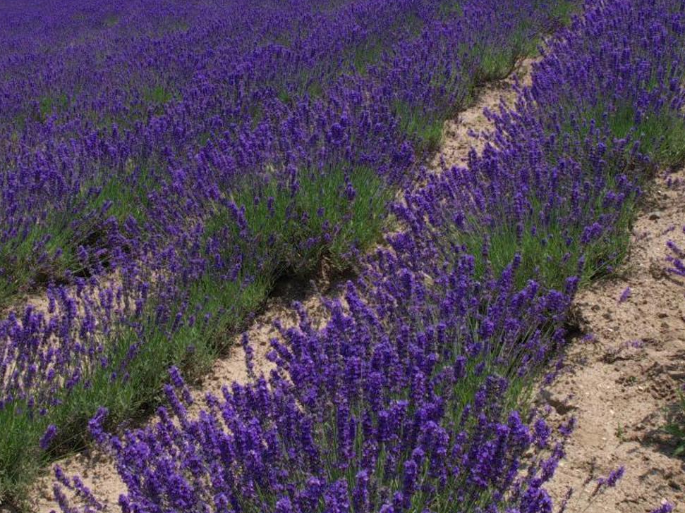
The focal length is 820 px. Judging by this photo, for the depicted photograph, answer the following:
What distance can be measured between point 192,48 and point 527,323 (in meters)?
5.17

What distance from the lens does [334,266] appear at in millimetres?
3793

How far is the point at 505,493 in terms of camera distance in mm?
1877

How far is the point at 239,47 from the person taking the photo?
6811 mm

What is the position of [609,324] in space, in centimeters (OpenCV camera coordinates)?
(95, 24, 313)

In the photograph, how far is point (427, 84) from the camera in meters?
4.97

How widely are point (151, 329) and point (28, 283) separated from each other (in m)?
1.21

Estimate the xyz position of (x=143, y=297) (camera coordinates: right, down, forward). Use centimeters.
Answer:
(-79, 16, 317)

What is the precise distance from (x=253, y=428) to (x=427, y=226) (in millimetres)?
1538

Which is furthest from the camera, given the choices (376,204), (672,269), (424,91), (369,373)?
(424,91)

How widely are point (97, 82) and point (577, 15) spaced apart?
397 cm

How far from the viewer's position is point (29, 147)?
4825mm

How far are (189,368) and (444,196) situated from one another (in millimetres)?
1219

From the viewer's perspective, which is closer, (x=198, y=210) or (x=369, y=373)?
(x=369, y=373)

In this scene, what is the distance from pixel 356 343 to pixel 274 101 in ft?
9.86

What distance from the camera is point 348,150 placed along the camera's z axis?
3.94 meters

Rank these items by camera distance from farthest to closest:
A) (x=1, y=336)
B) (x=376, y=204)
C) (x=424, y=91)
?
(x=424, y=91) > (x=376, y=204) > (x=1, y=336)

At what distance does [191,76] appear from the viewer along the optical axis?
6.04 m

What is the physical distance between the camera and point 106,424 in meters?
2.78

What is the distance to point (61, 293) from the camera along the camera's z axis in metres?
2.83

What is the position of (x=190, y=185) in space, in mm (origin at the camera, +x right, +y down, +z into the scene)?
(-728, -340, 3831)

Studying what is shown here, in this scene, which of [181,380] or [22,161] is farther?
[22,161]

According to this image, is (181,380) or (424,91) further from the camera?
(424,91)
